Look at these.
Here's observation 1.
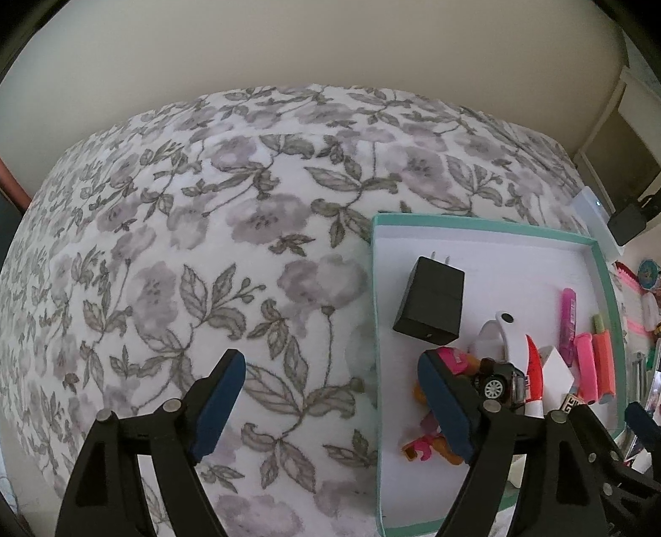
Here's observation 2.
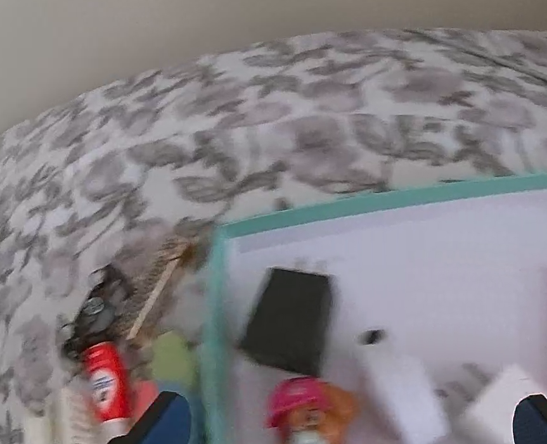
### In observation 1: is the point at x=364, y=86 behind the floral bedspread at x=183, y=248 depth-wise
Yes

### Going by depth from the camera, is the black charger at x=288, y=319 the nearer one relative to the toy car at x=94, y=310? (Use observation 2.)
Yes

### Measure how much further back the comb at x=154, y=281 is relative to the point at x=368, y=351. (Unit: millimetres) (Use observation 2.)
97

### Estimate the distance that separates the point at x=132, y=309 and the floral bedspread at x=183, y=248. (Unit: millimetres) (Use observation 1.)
79

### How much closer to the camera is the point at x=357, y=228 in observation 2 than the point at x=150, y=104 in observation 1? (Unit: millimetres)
131

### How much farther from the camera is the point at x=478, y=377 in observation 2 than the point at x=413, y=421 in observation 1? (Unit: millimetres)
23

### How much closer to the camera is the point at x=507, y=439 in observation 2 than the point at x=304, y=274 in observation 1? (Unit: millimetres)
73

